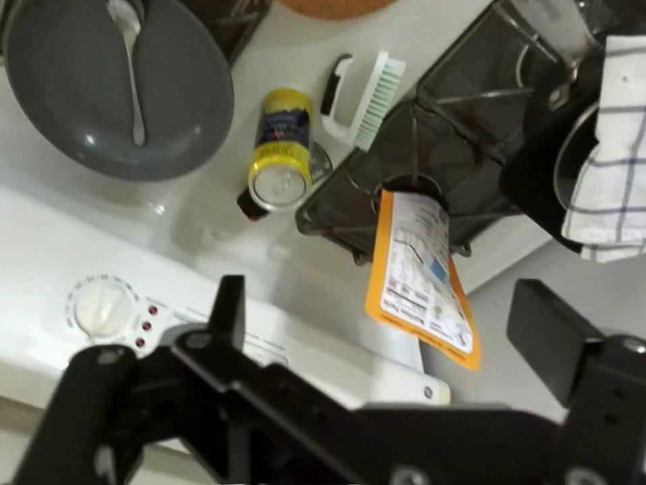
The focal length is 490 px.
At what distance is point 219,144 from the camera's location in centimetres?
47.5

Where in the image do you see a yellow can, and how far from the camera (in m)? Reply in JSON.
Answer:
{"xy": [284, 137], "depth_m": 0.450}

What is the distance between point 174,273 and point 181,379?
42.7 centimetres

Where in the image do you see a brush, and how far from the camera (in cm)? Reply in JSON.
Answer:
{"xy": [371, 101], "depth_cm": 49.9}

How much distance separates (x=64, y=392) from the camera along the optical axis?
0.092 m

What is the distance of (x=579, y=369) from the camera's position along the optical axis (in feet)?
0.424

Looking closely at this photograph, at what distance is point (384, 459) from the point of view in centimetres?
7.3

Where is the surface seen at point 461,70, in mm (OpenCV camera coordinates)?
(139, -174, 512)

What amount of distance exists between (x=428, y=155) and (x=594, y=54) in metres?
0.196

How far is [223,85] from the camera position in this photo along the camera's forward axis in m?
0.438

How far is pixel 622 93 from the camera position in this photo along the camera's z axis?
0.362 metres

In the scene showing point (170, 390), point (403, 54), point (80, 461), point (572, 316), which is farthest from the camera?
point (403, 54)

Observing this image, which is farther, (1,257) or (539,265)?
(539,265)

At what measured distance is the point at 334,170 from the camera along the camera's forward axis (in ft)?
1.945

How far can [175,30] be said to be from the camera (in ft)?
1.375

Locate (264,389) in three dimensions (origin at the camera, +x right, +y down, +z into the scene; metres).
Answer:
(-0.011, 0.027, 0.090)

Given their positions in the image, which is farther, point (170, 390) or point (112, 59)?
point (112, 59)

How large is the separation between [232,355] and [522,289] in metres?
0.095

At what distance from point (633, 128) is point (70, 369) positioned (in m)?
0.396
